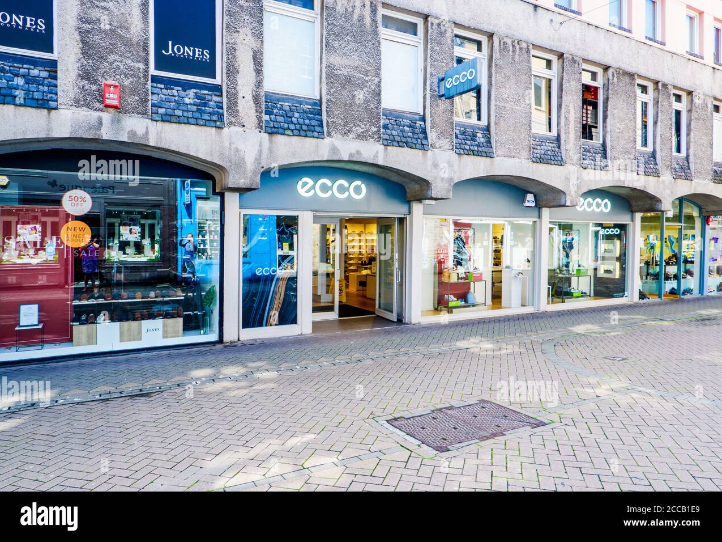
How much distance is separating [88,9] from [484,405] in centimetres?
797

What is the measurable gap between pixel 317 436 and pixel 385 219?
795 centimetres

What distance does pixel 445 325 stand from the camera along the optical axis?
38.9 feet

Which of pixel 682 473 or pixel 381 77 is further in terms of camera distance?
pixel 381 77

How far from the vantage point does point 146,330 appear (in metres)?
8.94

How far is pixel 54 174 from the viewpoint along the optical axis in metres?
8.16

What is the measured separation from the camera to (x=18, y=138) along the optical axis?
281 inches

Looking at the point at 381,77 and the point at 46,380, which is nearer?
the point at 46,380

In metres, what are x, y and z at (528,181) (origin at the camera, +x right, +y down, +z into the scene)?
(4.19, -2.25, 12.84)

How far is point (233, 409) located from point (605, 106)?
13305 mm

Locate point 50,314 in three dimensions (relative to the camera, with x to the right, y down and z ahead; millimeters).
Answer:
(-5062, 707, 8343)

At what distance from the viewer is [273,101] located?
9.42 metres

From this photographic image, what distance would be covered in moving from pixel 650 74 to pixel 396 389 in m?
14.0

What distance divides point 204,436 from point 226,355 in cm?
359

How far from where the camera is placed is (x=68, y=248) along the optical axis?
8.41 meters

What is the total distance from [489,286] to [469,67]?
19.3 ft

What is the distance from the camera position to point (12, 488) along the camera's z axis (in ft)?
13.1

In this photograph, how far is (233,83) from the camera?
883cm

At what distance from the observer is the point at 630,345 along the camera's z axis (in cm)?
966

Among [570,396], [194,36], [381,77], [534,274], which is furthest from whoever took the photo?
[534,274]

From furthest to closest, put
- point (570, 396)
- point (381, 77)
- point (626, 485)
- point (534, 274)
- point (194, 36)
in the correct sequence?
1. point (534, 274)
2. point (381, 77)
3. point (194, 36)
4. point (570, 396)
5. point (626, 485)

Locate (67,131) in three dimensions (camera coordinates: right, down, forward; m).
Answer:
(-4.28, -2.03, 7.47)

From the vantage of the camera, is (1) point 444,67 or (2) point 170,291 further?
(1) point 444,67
